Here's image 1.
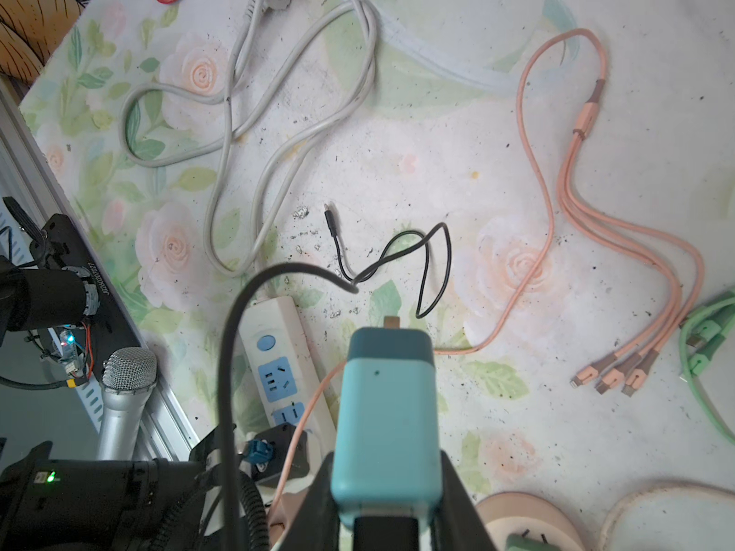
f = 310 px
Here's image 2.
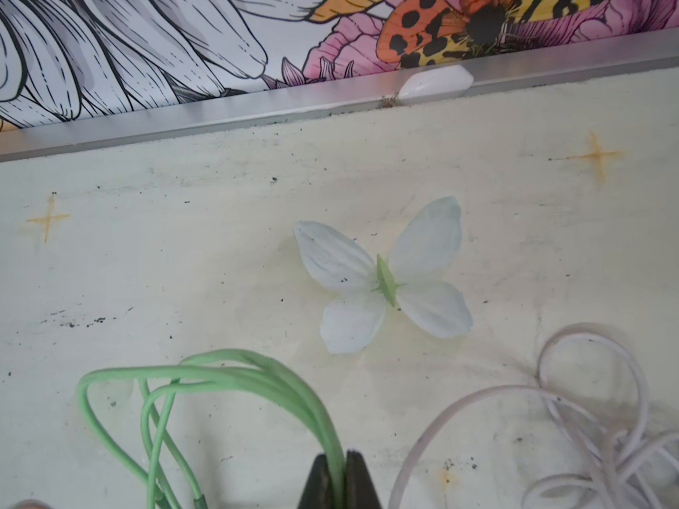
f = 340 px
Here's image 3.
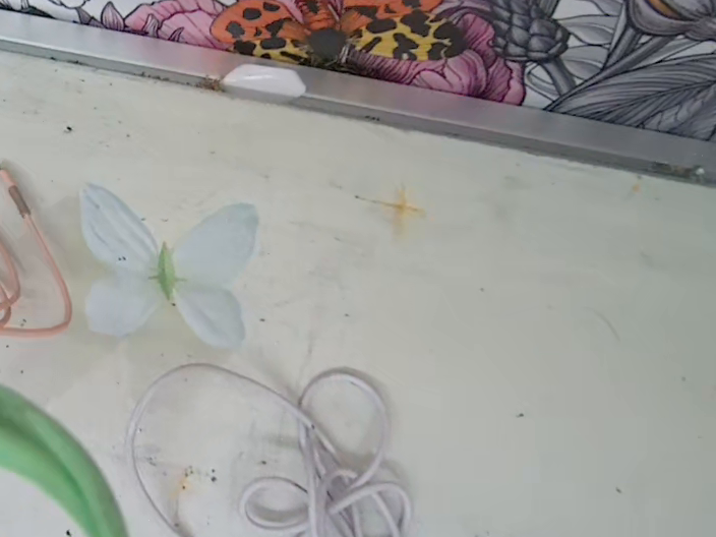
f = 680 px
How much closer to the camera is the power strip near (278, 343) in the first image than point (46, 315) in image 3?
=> 4.6 centimetres
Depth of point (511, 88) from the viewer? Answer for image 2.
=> Roughly 23.7 centimetres
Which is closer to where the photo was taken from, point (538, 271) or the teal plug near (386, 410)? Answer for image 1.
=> The teal plug near (386, 410)
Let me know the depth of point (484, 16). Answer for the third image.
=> Roughly 43.5 centimetres
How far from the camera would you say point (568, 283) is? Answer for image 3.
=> Roughly 45.7 centimetres
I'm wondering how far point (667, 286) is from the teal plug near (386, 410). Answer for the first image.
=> Roughly 27.0 centimetres
